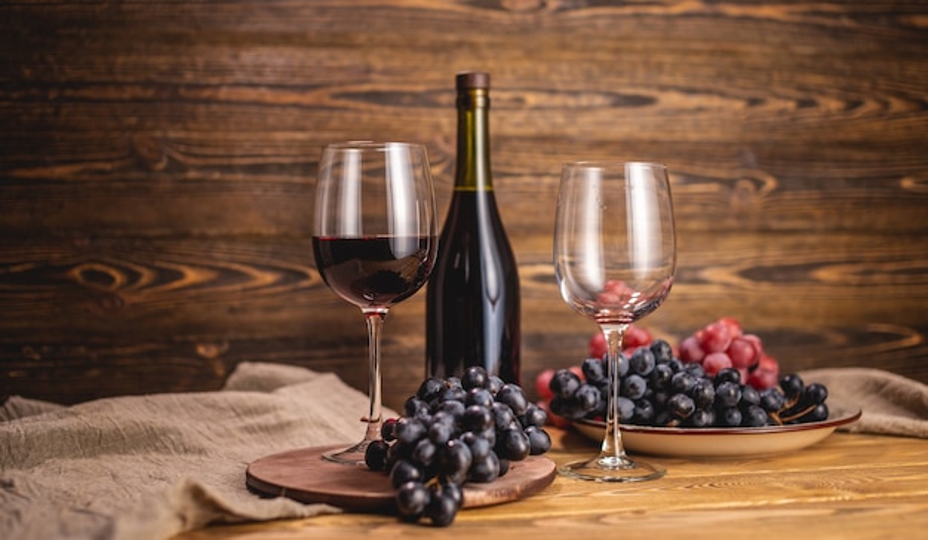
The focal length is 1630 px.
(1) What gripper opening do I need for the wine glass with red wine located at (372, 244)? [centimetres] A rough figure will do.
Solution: about 8 cm
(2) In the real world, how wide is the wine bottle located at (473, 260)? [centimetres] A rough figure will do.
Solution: about 6 cm
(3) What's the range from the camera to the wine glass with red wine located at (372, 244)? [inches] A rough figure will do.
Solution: about 44 in
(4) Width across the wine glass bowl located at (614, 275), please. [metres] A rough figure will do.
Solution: about 0.08 m
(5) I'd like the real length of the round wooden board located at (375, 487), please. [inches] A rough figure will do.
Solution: about 8 in
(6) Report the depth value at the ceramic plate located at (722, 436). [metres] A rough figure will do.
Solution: about 1.19 m
